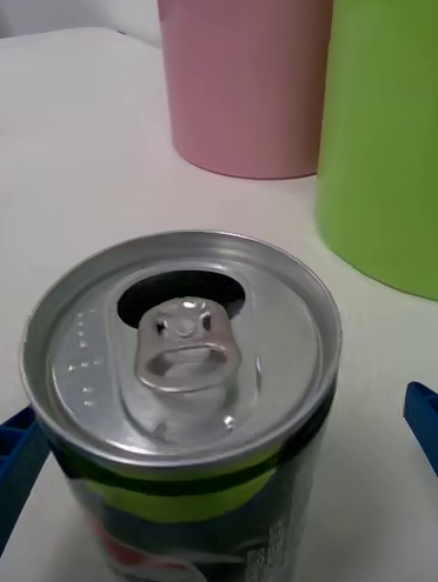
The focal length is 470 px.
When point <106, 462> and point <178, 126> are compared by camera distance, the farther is point <178, 126>.
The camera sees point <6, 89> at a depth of 19.9 inches.
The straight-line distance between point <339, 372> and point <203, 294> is 5.0 inches.
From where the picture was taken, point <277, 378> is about 2.9 inches away.
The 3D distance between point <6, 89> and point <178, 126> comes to 10.6 inches.
